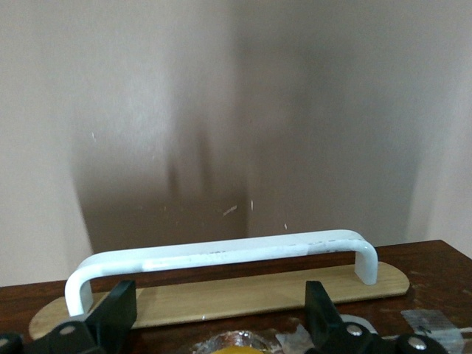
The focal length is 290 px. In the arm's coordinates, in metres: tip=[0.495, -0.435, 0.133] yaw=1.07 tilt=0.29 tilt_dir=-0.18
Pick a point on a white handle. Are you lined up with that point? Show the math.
White handle: at (284, 246)
Going straight down, the gripper lands at: (220, 288)
Error right in the picture ≈ 0.035 m
Error up in the picture ≈ 0.030 m
Picture right, in the arm's axes = (cos(yaw), sin(yaw)) = (cos(1.07), sin(1.07)) = (0.480, 0.877)
Picture up, in the arm's axes = (-sin(yaw), cos(yaw)) = (-0.877, 0.480)
Move = error right * picture right + error up * picture up = 0.035 * (0.480, 0.877) + 0.030 * (-0.877, 0.480) = (-0.010, 0.045) m
New position = tip + move = (0.495, -0.435) + (-0.010, 0.045) = (0.485, -0.390) m
Length of the move = sqrt((-0.010)^2 + 0.045^2) = 0.046 m
Lined up (within 0.02 m)? 0.046 >= 0.02, so no
